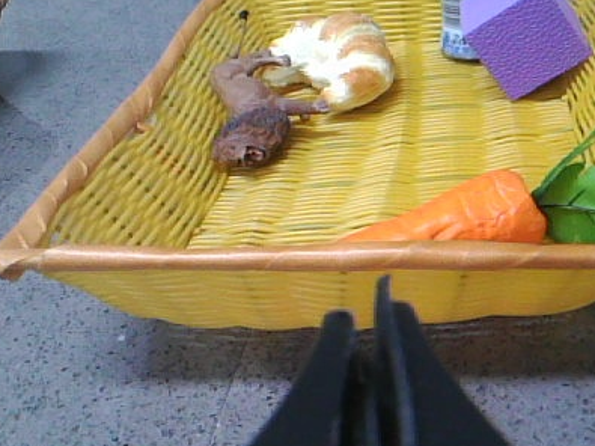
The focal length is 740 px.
1. At which pixel can you see the carrot, and how far away, in meters?
(460,213), 0.32 metres
2. How far is the spot at pixel (125,410) from where the picture was taken in meters? A rough figure will do. Reply in plain English.
Roughly 0.33 metres.
3. At what distance from the camera does the purple block appear in meters? A rough figure will do. Reply in plain English.
Close to 0.44 metres.
4. From where the camera stands, is the spot at pixel (267,341) or the spot at pixel (0,51) closer? Reply in plain English.
the spot at pixel (267,341)
5. Point to the yellow basket, then give the depth in meters.
(332,261), 0.27 metres
